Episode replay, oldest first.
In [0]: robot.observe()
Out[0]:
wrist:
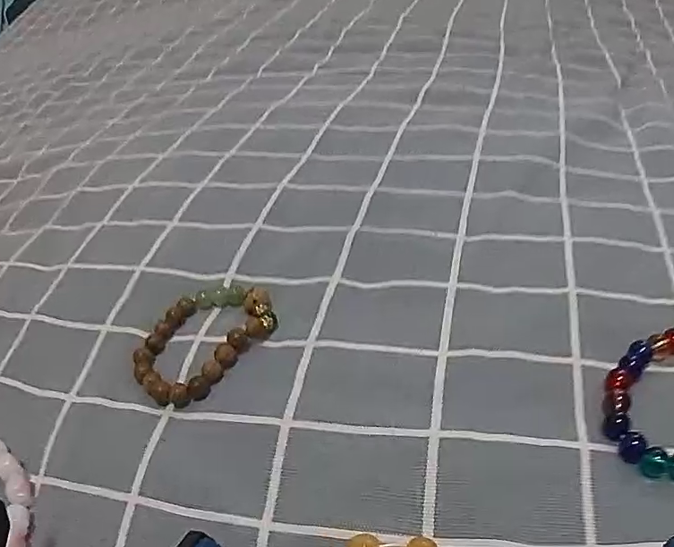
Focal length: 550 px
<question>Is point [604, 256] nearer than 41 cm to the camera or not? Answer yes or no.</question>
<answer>yes</answer>
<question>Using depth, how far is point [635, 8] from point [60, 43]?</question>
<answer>The distance is about 79.1 cm.</answer>
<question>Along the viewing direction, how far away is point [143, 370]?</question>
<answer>Estimated at 20.8 cm.</answer>
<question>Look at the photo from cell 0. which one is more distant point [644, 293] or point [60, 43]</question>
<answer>Point [60, 43] lies farther out.</answer>
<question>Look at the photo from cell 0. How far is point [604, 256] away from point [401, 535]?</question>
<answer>About 15.8 cm, straight-line.</answer>
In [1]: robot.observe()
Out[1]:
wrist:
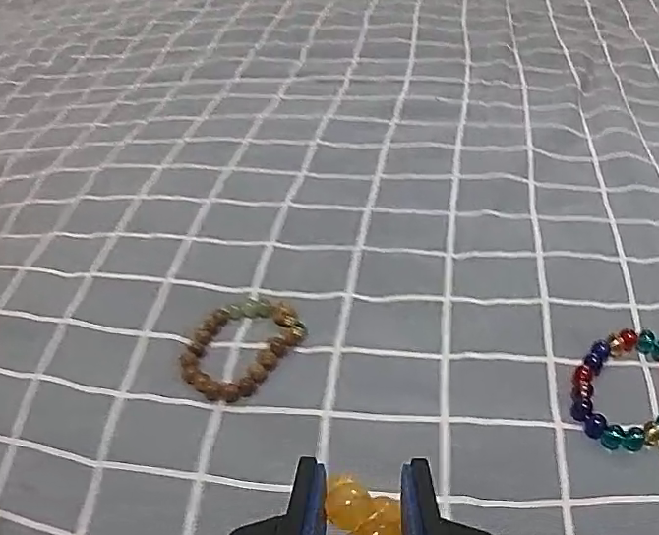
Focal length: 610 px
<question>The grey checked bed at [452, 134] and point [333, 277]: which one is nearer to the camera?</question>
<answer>Point [333, 277] is in front.</answer>
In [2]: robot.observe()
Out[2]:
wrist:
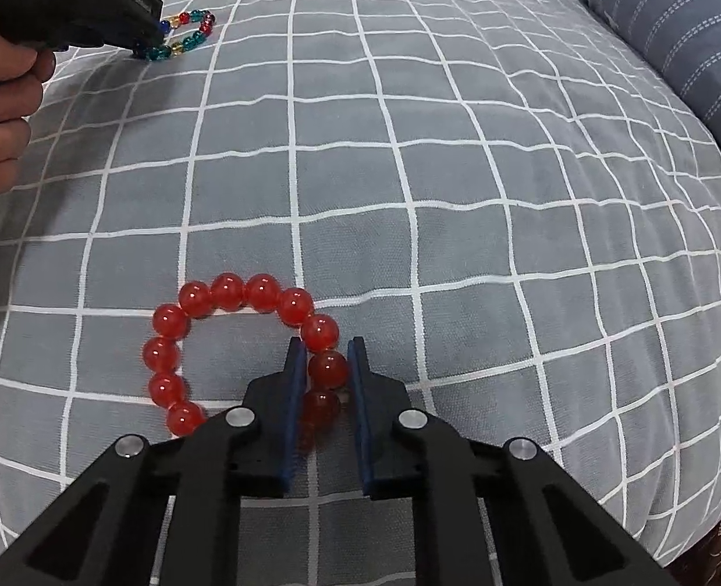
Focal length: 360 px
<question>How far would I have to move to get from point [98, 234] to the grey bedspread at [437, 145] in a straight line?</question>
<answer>The distance is about 17.0 cm.</answer>
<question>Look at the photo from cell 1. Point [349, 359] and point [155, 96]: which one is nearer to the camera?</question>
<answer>Point [349, 359] is nearer.</answer>
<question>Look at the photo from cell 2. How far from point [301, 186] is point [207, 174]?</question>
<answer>My estimate is 4.5 cm.</answer>
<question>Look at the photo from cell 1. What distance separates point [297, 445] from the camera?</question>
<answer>About 24.4 cm.</answer>
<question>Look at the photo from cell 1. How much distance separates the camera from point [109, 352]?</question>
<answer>I'd say 28.9 cm.</answer>
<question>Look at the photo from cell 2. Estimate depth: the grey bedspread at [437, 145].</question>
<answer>Estimated at 16.5 cm.</answer>
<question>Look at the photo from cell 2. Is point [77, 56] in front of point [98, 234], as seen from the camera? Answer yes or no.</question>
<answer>no</answer>
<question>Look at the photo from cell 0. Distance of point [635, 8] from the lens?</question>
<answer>Looks like 56.1 cm.</answer>
